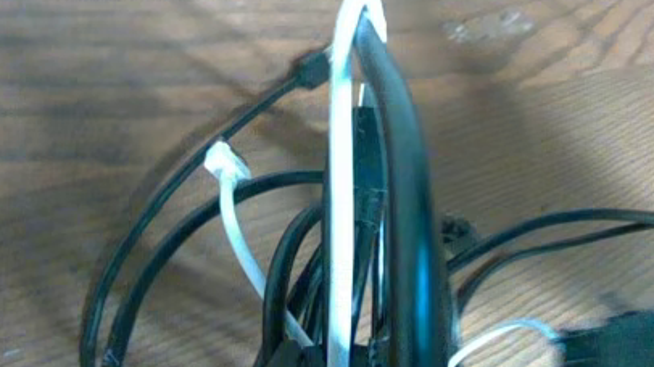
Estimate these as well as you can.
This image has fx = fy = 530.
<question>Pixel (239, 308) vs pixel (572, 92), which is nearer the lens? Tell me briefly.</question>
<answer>I'd say pixel (239, 308).</answer>
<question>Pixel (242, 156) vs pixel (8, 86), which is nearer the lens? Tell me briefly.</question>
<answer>I'd say pixel (8, 86).</answer>
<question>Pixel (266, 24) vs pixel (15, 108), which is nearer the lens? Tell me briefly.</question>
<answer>I'd say pixel (15, 108).</answer>
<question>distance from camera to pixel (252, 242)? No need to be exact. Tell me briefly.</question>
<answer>That's 22cm.</answer>
